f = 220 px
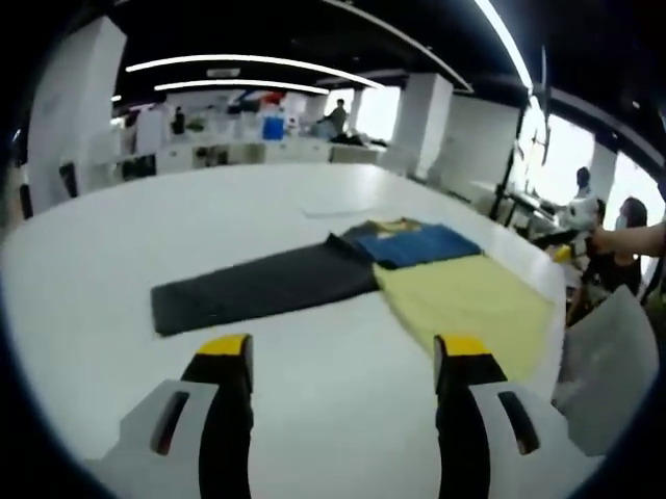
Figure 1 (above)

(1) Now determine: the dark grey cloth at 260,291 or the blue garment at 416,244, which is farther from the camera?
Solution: the blue garment
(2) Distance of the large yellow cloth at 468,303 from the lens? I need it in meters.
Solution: 0.304 m
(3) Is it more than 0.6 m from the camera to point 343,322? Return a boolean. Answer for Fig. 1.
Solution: false
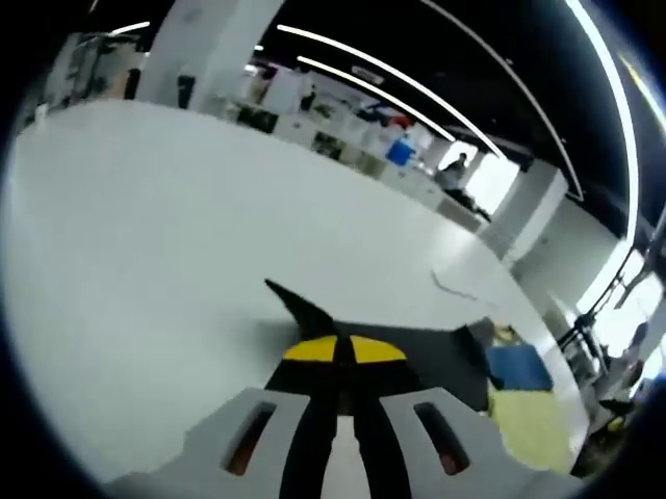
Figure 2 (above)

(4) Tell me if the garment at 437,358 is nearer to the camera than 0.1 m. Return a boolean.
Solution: false
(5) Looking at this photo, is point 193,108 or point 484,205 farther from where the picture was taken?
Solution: point 484,205
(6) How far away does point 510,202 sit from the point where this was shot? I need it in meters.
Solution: 3.498 m
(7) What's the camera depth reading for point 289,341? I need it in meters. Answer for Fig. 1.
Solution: 0.213 m
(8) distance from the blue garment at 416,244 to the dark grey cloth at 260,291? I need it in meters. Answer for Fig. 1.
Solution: 0.320 m
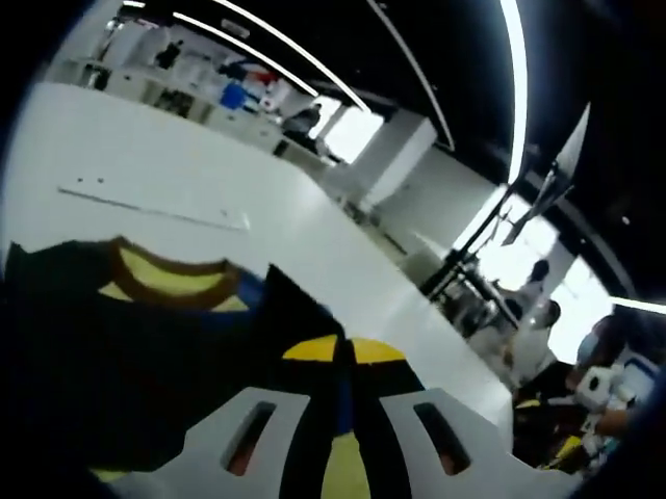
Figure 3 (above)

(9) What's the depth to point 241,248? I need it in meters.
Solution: 0.257 m
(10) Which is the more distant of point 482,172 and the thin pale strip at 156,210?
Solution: point 482,172
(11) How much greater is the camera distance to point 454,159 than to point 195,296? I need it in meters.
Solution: 3.862 m
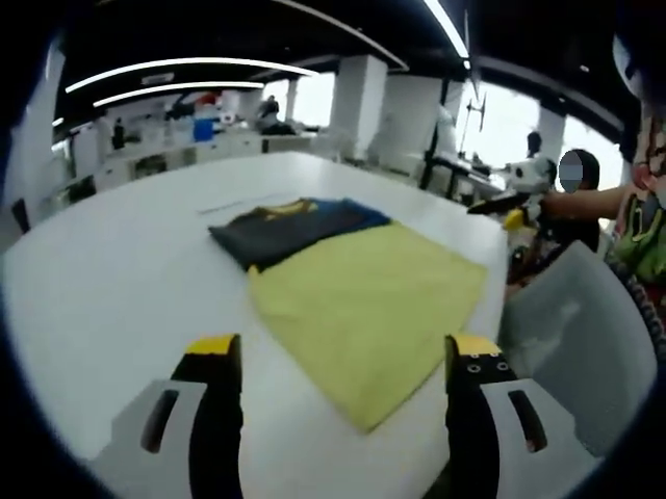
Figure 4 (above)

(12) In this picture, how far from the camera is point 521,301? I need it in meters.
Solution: 0.264 m
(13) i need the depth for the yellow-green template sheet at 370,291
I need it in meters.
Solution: 0.287 m
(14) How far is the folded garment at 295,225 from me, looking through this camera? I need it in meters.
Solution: 0.410 m
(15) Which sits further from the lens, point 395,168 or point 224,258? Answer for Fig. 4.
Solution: point 395,168
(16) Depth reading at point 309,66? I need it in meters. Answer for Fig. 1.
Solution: 3.849 m
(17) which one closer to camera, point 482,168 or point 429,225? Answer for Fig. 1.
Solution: point 429,225
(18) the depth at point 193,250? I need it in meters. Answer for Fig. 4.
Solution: 0.309 m
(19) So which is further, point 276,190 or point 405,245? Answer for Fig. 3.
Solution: point 405,245
